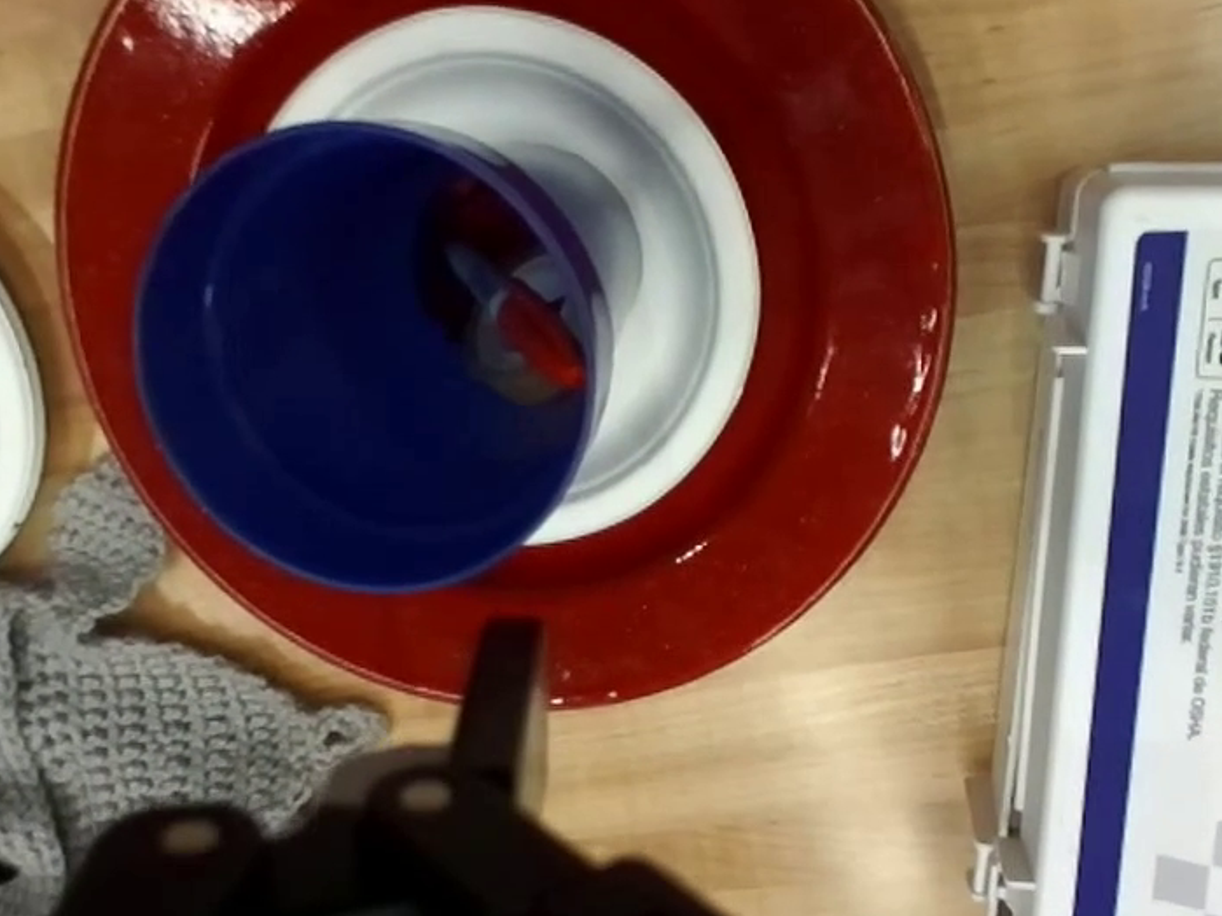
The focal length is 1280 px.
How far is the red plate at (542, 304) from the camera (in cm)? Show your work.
True size ≈ 25.3 cm
Edges: (69, 304), (951, 304)
Size in pixels = 951 - 69 = 882 px
Depth = focal length × true size / size in pixels = 1280 × 25.3 / 882 = 36.7 cm
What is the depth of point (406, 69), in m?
0.351
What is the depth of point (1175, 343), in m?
0.299
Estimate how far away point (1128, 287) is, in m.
0.296
